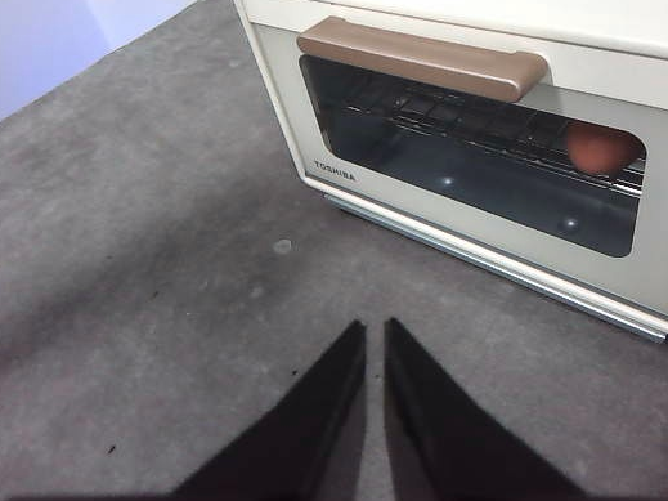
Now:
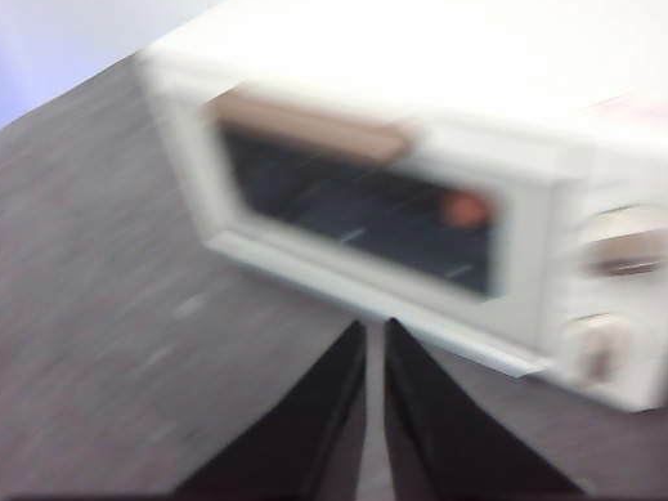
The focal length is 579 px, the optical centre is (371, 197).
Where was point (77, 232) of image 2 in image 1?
[167, 170]
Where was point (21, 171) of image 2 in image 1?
[109, 109]
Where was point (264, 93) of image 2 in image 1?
[373, 16]
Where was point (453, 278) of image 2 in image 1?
[579, 229]
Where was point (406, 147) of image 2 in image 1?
[543, 76]
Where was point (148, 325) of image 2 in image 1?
[240, 266]
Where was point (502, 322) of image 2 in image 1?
[634, 280]
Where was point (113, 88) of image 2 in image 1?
[195, 25]
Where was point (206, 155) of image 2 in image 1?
[302, 89]
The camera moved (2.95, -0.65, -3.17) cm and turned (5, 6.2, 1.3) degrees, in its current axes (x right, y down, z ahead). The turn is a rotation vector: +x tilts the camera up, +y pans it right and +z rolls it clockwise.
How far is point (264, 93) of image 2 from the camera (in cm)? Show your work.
Match in image 1: (373, 16)
Lens distortion: small
Without the rotation = (373, 16) rotated by (-5, -6.2, -1.3) degrees = (307, 70)
Shift in x = 307 - 264 = 43 px
Pixels from centre = 307 - 371 = -64 px
Depth = (focal length * move right - pixels from centre * move ahead) / shift = (579 * 2.95 - (-64) * (-3.17)) / 43 = (1708.05 - 202.88) / 43 = 1505.17 / 43 = 35.0 cm
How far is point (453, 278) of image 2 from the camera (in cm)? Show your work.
Match in image 1: (579, 229)
Lens distortion: small
Without the rotation = (579, 229) rotated by (-5, -6.2, -1.3) degrees = (513, 274)
Shift in x = 513 - 453 = 60 px
Pixels from centre = 513 - 371 = 142 px
Depth = (focal length * move right - pixels from centre * move ahead) / shift = (579 * 2.95 - 142 * (-3.17)) / 60 = (1708.05 - (-450.14)) / 60 = 2158.19 / 60 = 36.0 cm
